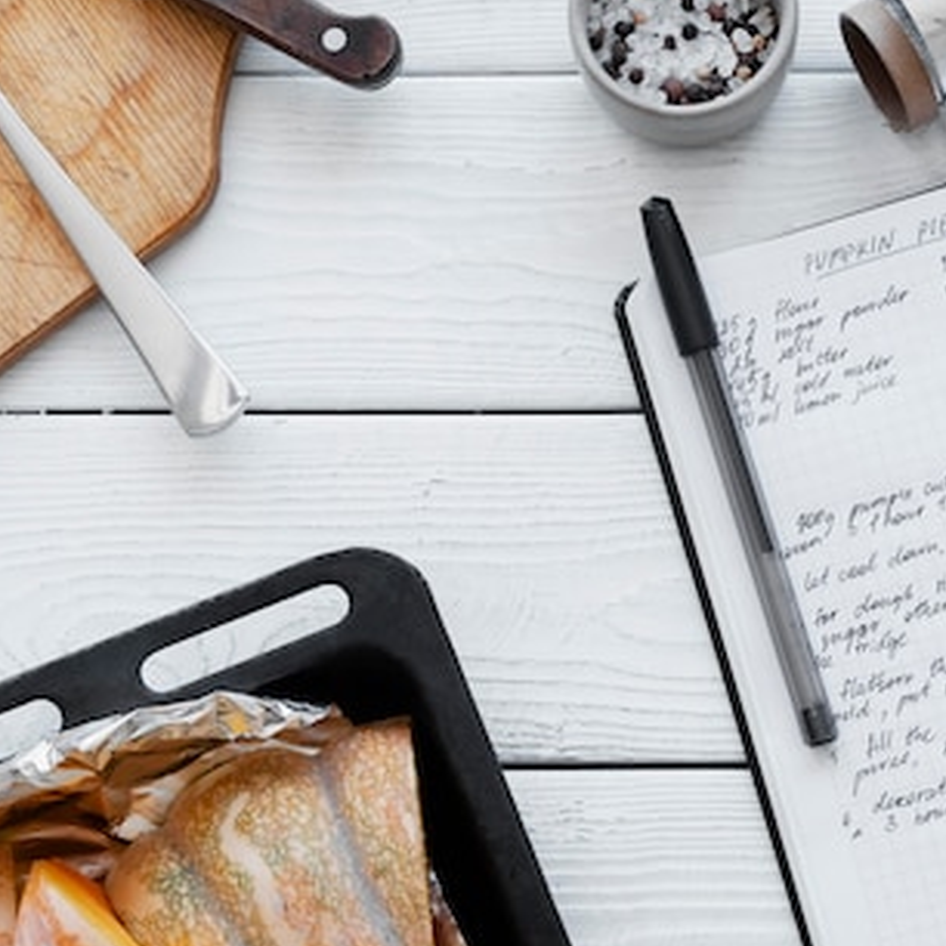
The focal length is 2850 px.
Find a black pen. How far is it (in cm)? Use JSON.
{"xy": [734, 468], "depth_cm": 74.8}
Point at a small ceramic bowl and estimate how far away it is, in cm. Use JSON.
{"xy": [684, 26], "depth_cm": 74.7}
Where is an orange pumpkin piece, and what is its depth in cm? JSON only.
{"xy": [304, 913], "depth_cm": 66.0}
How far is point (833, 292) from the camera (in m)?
0.761
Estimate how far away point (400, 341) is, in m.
0.770
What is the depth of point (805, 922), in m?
0.741
